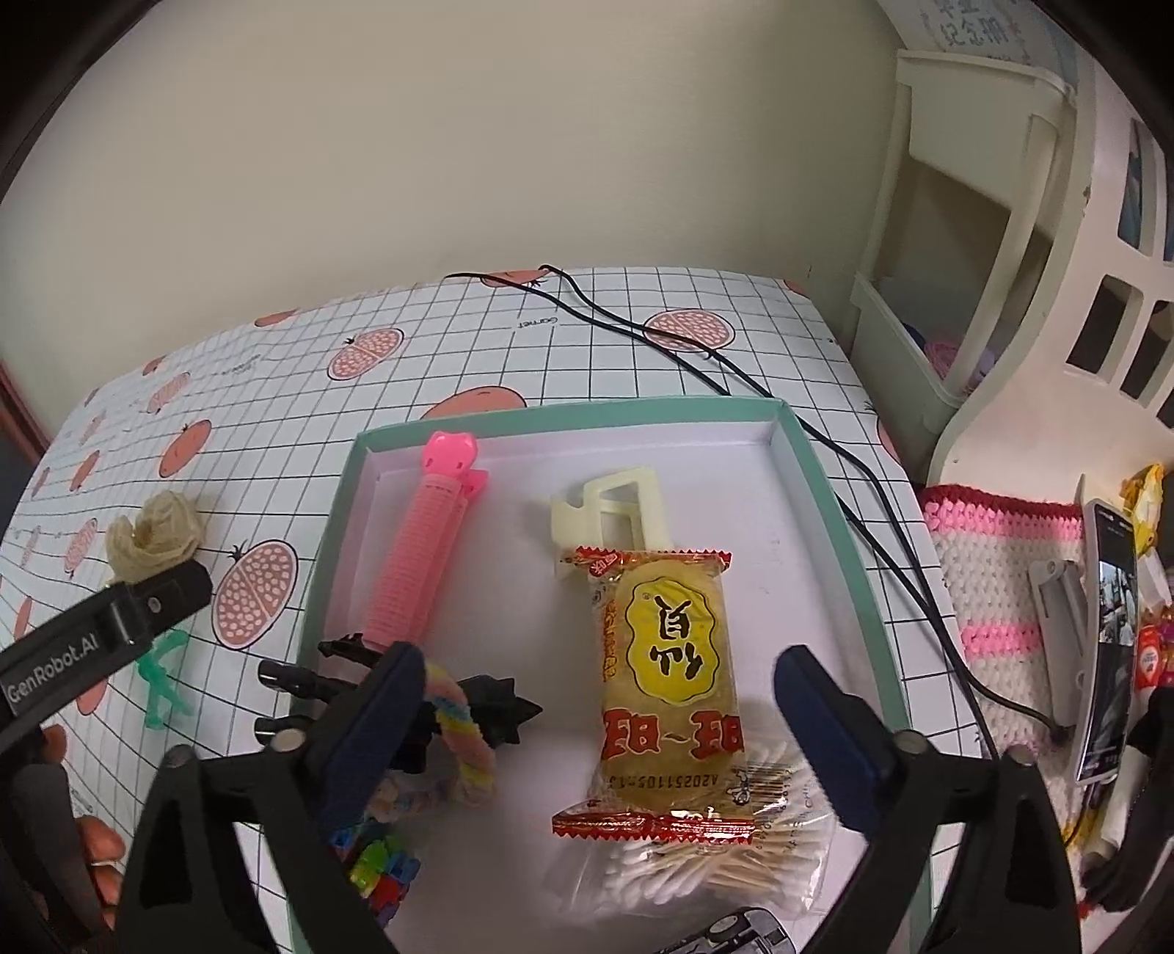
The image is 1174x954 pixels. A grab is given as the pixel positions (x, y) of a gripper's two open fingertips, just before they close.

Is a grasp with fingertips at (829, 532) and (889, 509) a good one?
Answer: No

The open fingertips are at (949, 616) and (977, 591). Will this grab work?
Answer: No

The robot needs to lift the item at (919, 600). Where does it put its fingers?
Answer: [[894, 611], [922, 583]]

